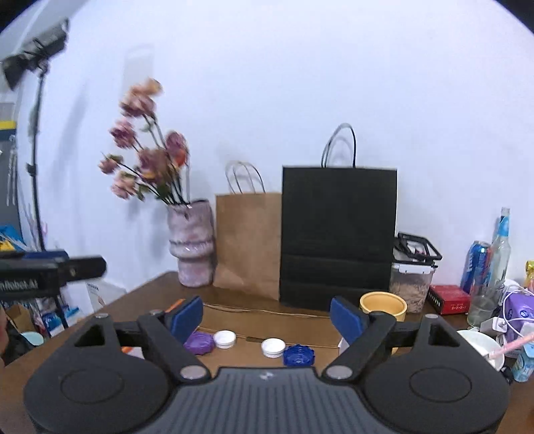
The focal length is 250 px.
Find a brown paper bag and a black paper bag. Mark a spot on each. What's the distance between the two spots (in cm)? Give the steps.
Brown paper bag: pixel (248, 240), depth ≈ 64.4 cm
Black paper bag: pixel (339, 233), depth ≈ 51.8 cm
Difference across the image ≈ 20.3 cm
Depth difference = 64.4 - 51.8 = 12.6 cm
Distance = sqrt(difference across the image^2 + depth difference^2) = sqrt(20.3^2 + 12.6^2) = 23.9 cm
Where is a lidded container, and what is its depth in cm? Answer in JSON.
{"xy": [412, 283], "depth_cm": 48.9}
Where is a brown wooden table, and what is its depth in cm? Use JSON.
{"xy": [250, 300], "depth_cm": 62.7}
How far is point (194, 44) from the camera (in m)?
0.617
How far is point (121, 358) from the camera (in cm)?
5.5
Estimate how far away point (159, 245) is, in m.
0.858
